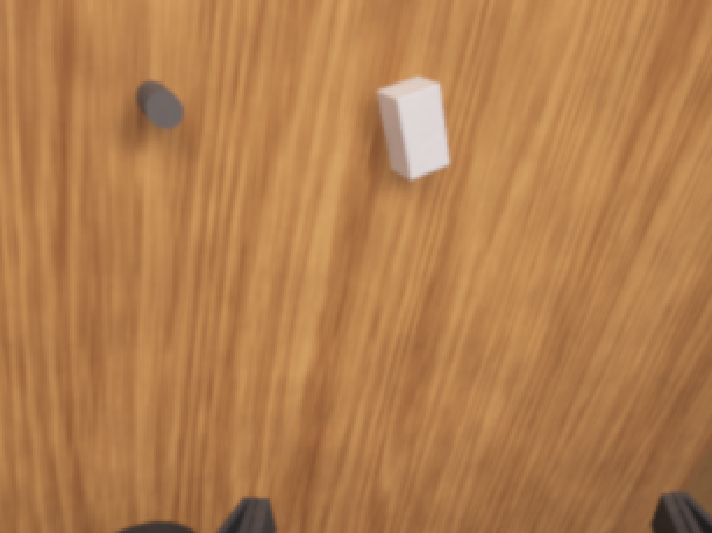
Prompt: In 3D, how far are the fingertips from the cylinder? Roughly is fine. Spell it out.
Response: two hundred fifty millimetres

Prompt: What is the separation between the fingertips and the block? Roughly is fine. Spell it out.
Response: two hundred eighty-one millimetres

Prompt: What is the projected distance from the fingertips to the spot at pixel (166, 136) along the approach direction? Roughly is fine. Spell it out.
Response: two hundred thirty-seven millimetres

